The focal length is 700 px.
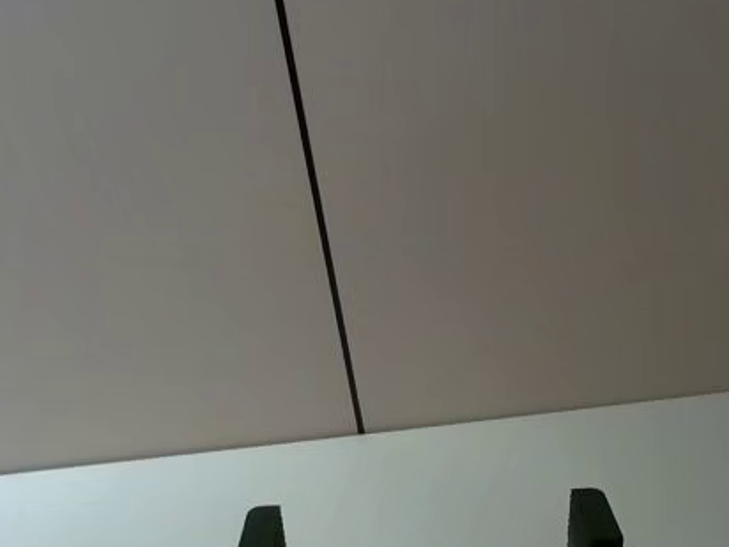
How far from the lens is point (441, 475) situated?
427mm

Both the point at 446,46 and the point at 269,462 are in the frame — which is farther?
the point at 269,462

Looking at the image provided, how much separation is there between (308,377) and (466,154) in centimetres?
17.6

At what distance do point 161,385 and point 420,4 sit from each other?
279mm

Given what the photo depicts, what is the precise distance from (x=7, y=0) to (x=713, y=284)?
1.330 ft

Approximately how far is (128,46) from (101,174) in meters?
0.071

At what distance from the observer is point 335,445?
463 millimetres

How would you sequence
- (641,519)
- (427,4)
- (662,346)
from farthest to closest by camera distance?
(662,346)
(641,519)
(427,4)

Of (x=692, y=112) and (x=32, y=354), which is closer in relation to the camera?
(x=692, y=112)

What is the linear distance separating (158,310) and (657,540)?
12.44 inches

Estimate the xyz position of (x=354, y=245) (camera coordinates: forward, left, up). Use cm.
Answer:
(40.2, 0.5, 1.6)

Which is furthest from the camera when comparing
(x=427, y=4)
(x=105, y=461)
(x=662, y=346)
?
(x=105, y=461)

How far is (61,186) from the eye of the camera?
38.8cm

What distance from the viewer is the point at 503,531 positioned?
0.385 metres

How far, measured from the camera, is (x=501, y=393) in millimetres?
453

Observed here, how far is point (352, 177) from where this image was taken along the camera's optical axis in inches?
15.03

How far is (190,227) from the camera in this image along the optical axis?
399 mm

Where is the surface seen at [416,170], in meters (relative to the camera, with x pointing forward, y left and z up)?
(0.379, -0.029, 0.055)

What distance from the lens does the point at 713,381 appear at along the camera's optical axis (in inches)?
17.50

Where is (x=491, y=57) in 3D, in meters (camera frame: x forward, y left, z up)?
(0.348, -0.063, 0.107)

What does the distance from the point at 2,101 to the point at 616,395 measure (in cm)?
39.7

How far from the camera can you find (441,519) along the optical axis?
1.307 feet

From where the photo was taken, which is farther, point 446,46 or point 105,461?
point 105,461
